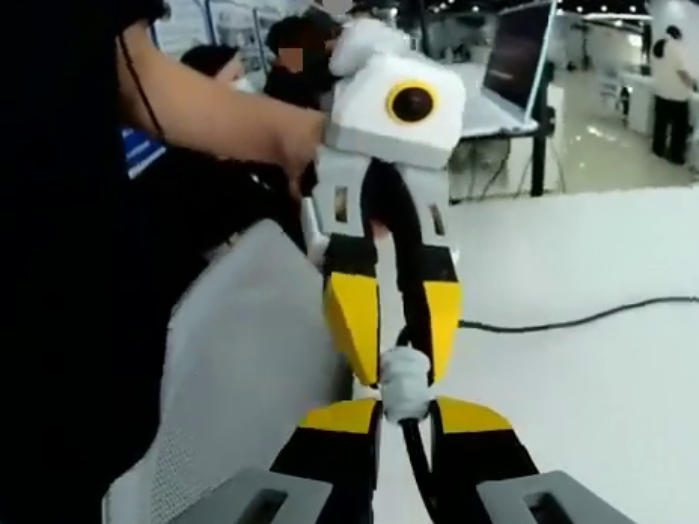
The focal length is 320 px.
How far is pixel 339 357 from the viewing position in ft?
1.216

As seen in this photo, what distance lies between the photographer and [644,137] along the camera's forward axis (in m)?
2.326

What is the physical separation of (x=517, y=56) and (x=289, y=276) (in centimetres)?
57.9

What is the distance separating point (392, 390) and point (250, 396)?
0.202m

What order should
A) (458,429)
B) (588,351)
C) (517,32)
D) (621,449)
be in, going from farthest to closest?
1. (517,32)
2. (588,351)
3. (621,449)
4. (458,429)

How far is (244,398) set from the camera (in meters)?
0.264

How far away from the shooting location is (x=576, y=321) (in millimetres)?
313

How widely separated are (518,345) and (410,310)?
23.4 cm

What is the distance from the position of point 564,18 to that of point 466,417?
6.230 metres

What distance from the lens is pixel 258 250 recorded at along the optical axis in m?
0.331

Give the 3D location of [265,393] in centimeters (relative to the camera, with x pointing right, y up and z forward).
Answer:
(-8.3, -12.6, 28.2)

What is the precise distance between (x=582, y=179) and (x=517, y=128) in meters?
2.170

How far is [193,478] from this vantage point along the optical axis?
0.185m

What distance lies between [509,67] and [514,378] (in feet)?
1.938

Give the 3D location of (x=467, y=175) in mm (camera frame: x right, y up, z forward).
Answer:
(869, 644, 2189)

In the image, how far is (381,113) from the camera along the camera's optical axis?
14.7cm

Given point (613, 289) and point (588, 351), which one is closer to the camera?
point (588, 351)

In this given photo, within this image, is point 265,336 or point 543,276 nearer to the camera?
point 265,336

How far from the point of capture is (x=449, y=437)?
7.5 centimetres

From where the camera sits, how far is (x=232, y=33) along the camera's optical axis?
2021 mm

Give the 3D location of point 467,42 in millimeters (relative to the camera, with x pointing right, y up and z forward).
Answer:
(1751, 3463, 3900)

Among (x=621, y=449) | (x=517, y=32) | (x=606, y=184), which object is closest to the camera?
(x=621, y=449)

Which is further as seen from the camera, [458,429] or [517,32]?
[517,32]
